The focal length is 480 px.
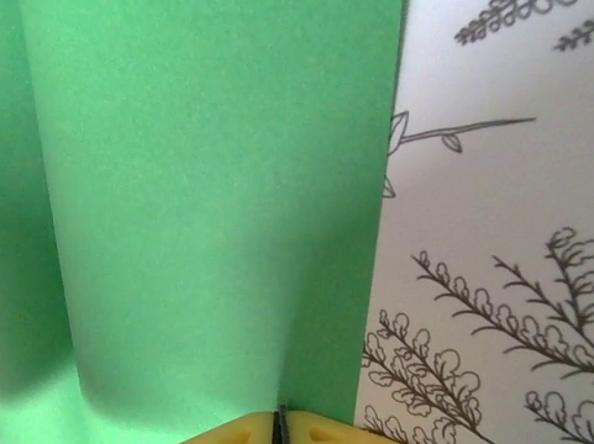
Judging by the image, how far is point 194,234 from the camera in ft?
0.298

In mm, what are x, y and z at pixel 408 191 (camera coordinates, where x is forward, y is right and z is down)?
(64, 14, -4)

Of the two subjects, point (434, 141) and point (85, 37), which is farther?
point (85, 37)

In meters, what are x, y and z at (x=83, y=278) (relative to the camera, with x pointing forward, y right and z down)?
(0.120, -0.055, 0.014)

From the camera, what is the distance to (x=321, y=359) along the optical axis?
81mm

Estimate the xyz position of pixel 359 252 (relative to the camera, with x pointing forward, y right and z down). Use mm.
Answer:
(71, 9, 4)

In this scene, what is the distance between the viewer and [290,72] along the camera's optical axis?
2.74 inches

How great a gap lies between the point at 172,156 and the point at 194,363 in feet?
0.148

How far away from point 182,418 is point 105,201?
54 millimetres

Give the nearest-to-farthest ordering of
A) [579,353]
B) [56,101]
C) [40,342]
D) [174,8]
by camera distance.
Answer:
[579,353], [174,8], [56,101], [40,342]

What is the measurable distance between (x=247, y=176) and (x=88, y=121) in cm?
4.4

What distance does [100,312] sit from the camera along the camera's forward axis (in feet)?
0.393

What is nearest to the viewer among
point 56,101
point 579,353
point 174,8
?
point 579,353

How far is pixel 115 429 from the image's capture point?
0.443 ft

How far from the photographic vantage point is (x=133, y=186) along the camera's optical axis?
0.098 metres

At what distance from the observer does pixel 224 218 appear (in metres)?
0.085

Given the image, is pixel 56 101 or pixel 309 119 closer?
pixel 309 119

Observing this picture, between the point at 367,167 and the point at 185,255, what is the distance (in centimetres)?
4.4

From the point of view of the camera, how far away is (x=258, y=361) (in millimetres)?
90

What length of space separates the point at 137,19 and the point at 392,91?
50mm

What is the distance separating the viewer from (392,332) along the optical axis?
71 mm

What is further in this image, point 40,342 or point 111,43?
point 40,342

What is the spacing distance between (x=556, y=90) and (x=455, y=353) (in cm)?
3.5
